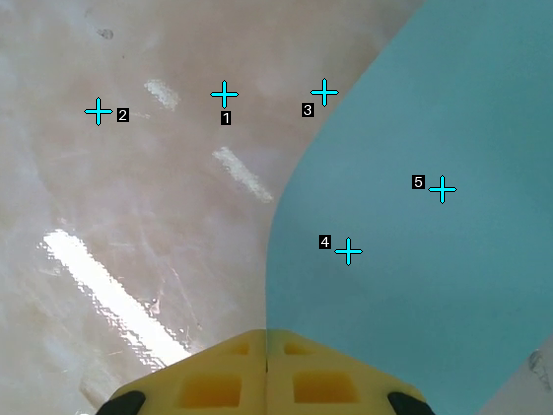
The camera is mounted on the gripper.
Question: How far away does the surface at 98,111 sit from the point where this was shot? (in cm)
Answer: Around 13 centimetres.

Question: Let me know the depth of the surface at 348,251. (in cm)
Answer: It's roughly 13 centimetres from the lens.

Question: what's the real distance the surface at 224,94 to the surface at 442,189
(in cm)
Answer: Just about 8 centimetres.

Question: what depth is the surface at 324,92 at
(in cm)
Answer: It's roughly 13 centimetres from the lens.

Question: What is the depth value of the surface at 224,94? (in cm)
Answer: Its depth is about 13 centimetres.

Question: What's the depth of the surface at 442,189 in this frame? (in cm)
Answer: The surface at 442,189 sits about 12 centimetres away.

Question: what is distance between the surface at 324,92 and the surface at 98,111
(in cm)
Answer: 8 centimetres

